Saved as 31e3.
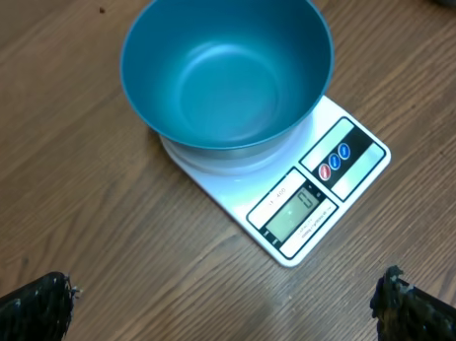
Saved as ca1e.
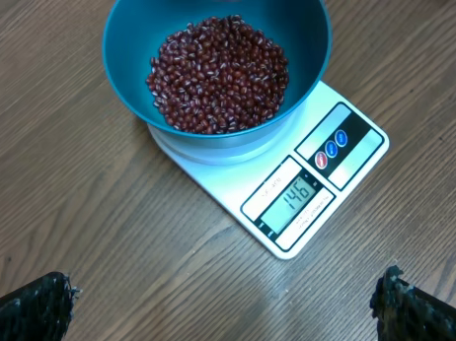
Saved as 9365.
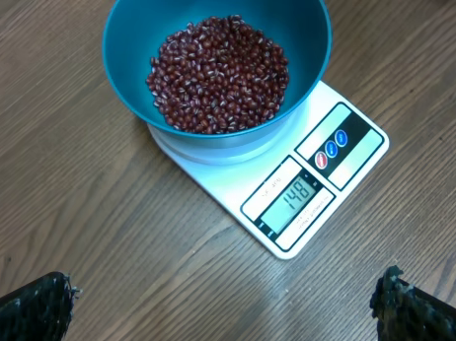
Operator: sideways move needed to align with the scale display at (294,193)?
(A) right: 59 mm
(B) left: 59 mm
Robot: A
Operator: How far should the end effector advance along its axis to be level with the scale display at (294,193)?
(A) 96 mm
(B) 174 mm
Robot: B
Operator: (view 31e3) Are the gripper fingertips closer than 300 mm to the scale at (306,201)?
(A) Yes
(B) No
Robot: A
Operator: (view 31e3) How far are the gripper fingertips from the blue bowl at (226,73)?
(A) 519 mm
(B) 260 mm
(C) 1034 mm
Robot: B
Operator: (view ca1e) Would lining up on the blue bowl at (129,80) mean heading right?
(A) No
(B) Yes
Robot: A
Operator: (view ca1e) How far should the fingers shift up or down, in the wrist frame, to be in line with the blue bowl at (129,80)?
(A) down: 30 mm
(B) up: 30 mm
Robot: B
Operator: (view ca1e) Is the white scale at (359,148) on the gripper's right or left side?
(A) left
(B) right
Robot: B
